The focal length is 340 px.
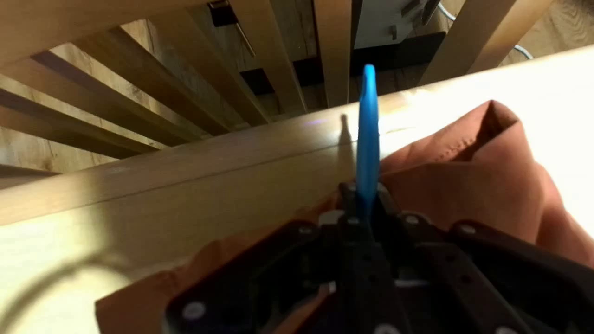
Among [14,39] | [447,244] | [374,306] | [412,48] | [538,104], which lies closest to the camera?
[374,306]

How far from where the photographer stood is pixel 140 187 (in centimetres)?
22.0

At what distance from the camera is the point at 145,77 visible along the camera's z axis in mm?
241

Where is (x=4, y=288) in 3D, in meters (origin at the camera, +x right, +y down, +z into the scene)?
(-0.196, 0.080, 0.227)

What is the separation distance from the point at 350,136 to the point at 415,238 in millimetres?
106

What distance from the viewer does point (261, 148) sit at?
215 millimetres

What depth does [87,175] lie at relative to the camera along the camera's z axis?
0.225 m

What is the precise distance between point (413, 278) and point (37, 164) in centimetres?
135.4

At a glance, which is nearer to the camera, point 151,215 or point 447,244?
point 447,244

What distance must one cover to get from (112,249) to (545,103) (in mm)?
283

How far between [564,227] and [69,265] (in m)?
0.290

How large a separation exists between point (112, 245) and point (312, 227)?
0.535ft

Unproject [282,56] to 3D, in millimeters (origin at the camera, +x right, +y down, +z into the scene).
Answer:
(-12, -82, 249)

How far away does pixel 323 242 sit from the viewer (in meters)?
0.121

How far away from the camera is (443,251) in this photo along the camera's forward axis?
101 mm

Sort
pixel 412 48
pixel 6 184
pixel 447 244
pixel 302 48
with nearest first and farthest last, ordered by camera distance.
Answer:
pixel 447 244
pixel 6 184
pixel 412 48
pixel 302 48

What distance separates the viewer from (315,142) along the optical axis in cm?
21.2

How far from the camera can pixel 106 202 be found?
0.222 meters

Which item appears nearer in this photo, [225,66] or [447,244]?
[447,244]

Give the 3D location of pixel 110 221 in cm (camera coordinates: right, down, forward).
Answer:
(-12.3, 3.5, 22.1)

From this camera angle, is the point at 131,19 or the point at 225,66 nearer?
the point at 131,19

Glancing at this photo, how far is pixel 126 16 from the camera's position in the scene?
172 mm

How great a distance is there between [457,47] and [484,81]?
6.6 centimetres
